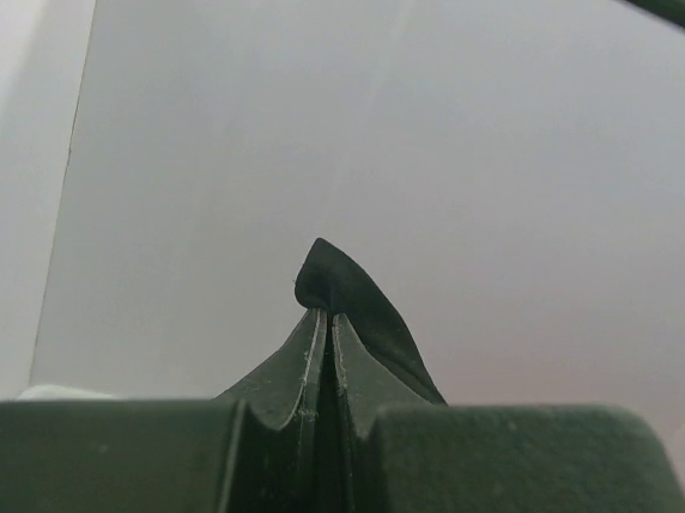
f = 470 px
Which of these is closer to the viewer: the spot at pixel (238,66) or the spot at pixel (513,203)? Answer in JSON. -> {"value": "spot at pixel (238,66)"}
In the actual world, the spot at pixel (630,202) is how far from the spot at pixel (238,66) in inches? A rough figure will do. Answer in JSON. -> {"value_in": 26}
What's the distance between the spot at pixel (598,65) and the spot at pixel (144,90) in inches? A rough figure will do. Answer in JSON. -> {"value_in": 26}
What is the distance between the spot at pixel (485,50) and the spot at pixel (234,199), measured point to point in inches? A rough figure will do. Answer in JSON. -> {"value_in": 17}
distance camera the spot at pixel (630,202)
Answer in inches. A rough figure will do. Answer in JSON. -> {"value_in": 30}
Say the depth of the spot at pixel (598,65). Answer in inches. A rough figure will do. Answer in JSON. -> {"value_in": 27}
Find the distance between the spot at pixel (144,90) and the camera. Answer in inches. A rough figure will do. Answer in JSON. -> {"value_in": 25}
